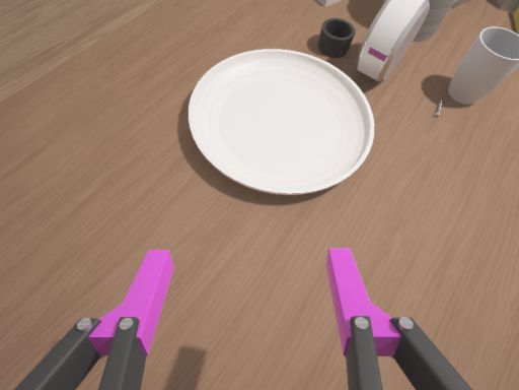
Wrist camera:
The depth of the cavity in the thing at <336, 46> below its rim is 1.9 centimeters.
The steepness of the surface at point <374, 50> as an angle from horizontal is 80 degrees.
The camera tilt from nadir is 29 degrees.
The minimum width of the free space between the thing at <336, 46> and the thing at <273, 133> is 3.3 centimeters.
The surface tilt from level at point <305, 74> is 22 degrees.
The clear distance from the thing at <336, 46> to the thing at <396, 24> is 2.2 centimeters.
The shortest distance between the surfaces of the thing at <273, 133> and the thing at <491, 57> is 11.0 centimeters.
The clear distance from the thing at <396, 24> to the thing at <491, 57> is 5.5 centimeters.
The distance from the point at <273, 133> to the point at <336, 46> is 14.2 centimeters.
